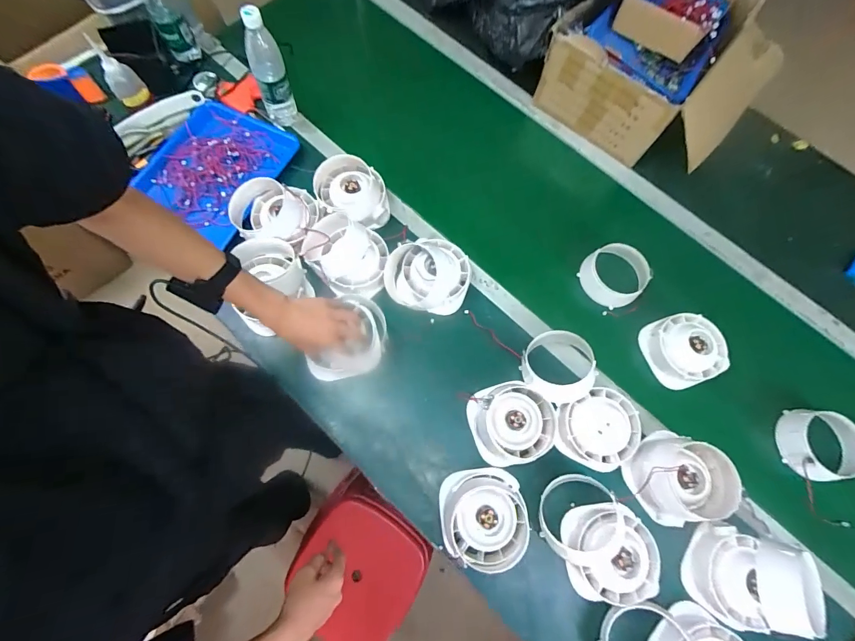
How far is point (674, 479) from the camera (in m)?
0.602
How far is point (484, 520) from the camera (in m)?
0.587
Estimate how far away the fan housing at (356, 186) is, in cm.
79.1
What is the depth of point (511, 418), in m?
0.630
